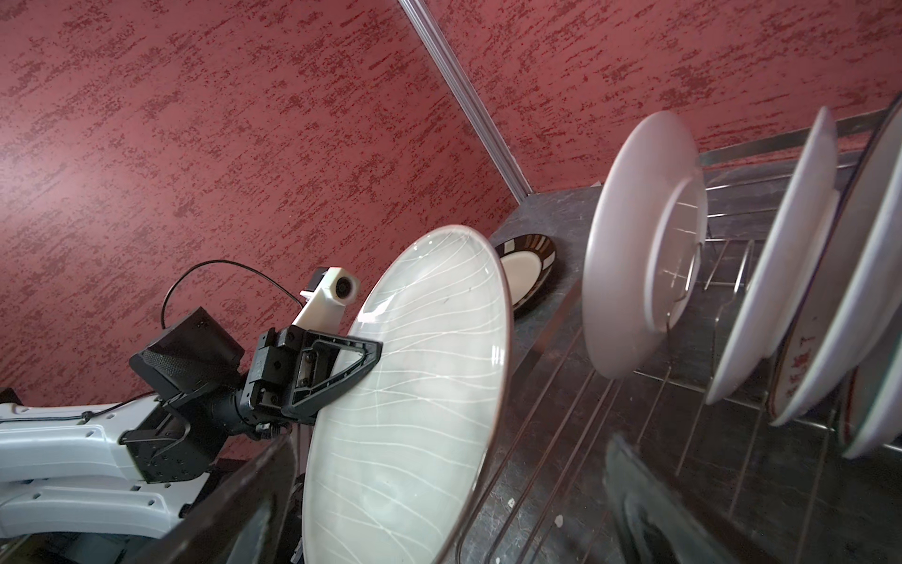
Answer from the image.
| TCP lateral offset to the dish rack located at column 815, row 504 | 224 mm right |
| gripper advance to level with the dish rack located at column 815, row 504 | 48 mm |
